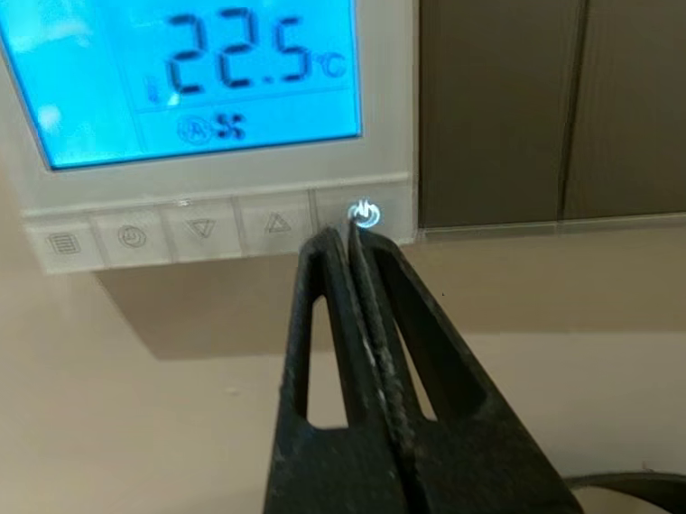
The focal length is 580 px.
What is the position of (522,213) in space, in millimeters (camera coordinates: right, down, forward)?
(36, -9, 123)

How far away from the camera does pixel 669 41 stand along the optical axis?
108 millimetres

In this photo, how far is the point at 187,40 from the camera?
0.10 metres

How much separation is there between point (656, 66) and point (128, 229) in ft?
0.34

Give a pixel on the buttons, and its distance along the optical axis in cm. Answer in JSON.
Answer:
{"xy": [197, 230], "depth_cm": 12.0}

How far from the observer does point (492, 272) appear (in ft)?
0.50

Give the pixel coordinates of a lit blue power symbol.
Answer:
(365, 213)

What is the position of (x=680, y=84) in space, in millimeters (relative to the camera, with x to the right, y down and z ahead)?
(59, -31, 111)

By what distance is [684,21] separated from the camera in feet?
0.35

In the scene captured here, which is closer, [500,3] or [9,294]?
[500,3]

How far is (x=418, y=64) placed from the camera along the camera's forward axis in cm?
10.6

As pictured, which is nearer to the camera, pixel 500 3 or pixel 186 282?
pixel 500 3

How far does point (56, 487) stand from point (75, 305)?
0.279ft

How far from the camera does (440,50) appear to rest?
106 millimetres

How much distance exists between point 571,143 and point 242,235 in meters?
0.07

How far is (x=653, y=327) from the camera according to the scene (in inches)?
6.47

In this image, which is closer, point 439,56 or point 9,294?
point 439,56

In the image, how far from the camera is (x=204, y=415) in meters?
0.17

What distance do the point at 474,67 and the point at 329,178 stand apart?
0.107 ft
